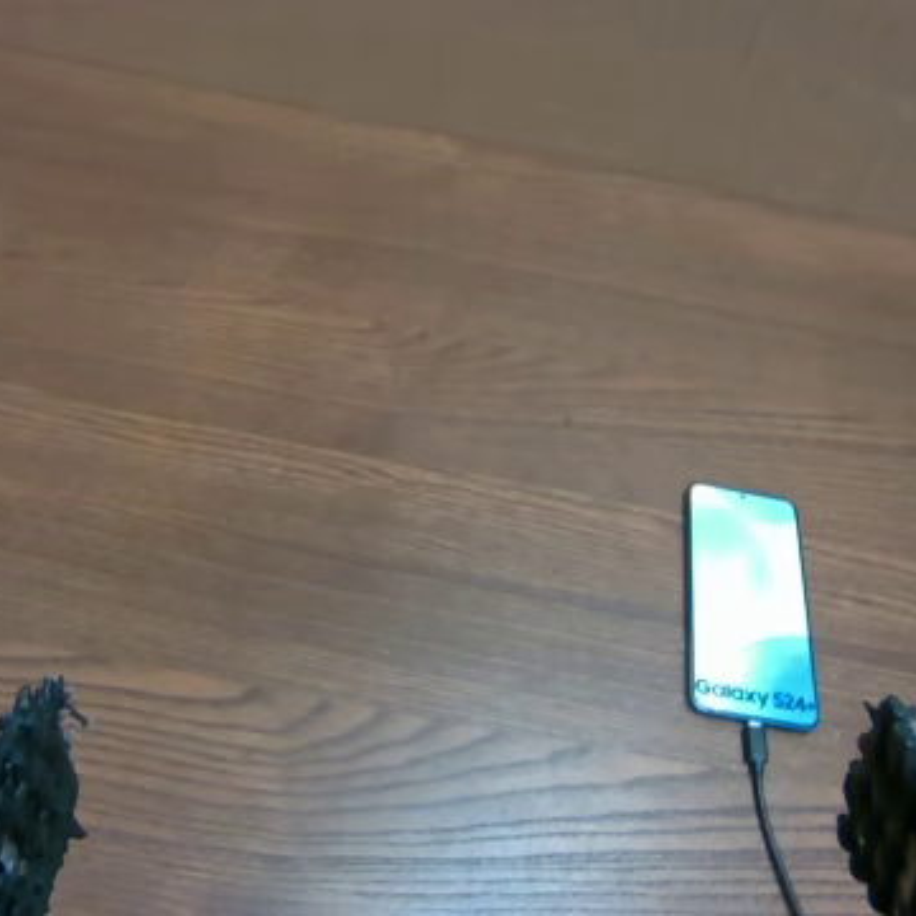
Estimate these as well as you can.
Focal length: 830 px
Query: Could you tell me whether the phone at (751,647) would fit into a gap 99 millimetres wide? (yes/no)
Result: yes
Query: Camera-to-phone at (751,647) range, in mm?
Result: 487 millimetres
